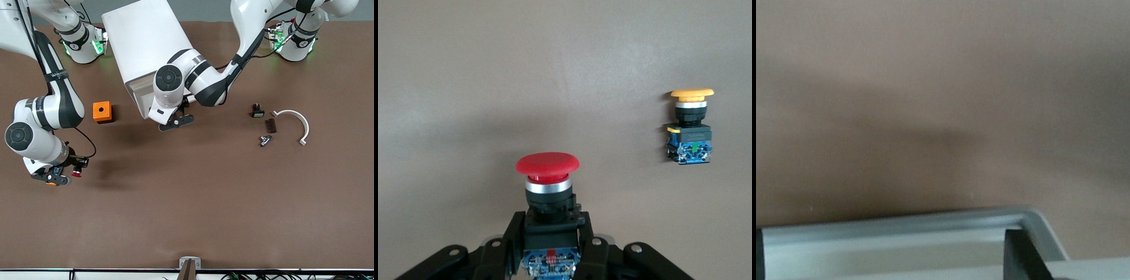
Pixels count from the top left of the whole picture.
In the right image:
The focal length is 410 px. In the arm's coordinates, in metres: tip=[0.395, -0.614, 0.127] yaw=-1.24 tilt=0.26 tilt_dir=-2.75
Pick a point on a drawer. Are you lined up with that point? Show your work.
Drawer: at (885, 247)
Spot straight below the gripper: (891, 119)
Offset right in the image ≈ -0.008 m
Offset up in the image ≈ -0.094 m
Image right, in the arm's axes = (cos(yaw), sin(yaw)) = (cos(-1.24), sin(-1.24)) = (0.325, -0.946)
Image up, in the arm's axes = (-sin(yaw), cos(yaw)) = (0.946, 0.325)
Move = offset right × image right + offset up × image up = -0.008 × (0.325, -0.946) + (-0.094) × (0.946, 0.325) = (-0.092, -0.023) m
New position = tip + move = (0.395, -0.614) + (-0.092, -0.023) = (0.303, -0.637) m
Length of the move = √((-0.092)² + (-0.023)²) = 0.095 m
Lined up (within 0.02 m)? 0.095 ≥ 0.02, so no
